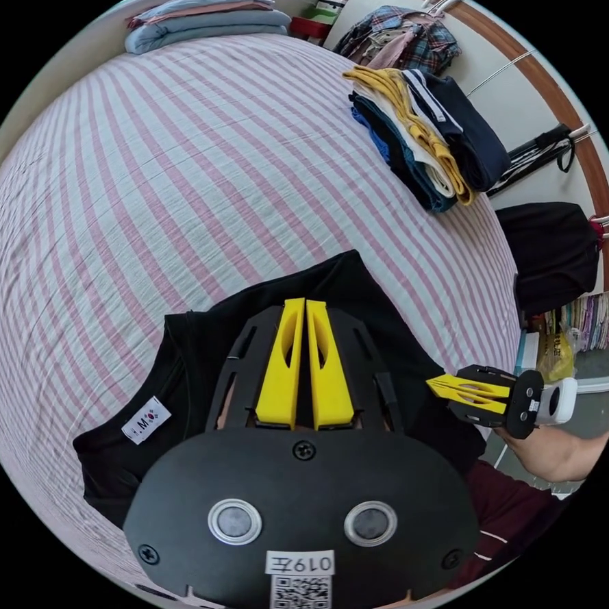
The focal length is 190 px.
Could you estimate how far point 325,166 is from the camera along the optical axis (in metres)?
0.195

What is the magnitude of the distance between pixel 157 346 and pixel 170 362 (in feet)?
0.057

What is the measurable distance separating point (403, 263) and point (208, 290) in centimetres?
21.7

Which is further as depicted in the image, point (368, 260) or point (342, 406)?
point (368, 260)

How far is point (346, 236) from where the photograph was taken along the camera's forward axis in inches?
7.64

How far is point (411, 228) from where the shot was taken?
0.230m

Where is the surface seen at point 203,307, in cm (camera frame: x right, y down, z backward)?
(-8.4, 0.3, -14.6)

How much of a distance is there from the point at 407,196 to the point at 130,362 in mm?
383

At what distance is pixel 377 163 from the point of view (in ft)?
0.741

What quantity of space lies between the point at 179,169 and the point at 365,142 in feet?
0.862

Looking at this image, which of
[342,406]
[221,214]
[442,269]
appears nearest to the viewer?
[342,406]

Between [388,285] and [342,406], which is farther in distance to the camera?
[388,285]

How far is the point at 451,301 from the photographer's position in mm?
239

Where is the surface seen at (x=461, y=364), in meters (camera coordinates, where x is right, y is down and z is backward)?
(0.252, 0.098, -0.241)

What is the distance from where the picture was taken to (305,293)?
0.167m

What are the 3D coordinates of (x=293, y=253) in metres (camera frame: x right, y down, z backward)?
(-0.010, -0.048, -0.174)

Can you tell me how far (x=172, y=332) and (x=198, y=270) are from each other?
55 mm

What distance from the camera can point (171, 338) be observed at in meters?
0.122

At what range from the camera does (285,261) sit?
0.171 m

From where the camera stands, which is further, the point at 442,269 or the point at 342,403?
the point at 442,269

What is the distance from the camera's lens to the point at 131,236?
0.401 ft

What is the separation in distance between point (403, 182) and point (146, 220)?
1.102ft

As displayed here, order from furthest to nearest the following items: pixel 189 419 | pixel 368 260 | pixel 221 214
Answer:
pixel 368 260 → pixel 221 214 → pixel 189 419
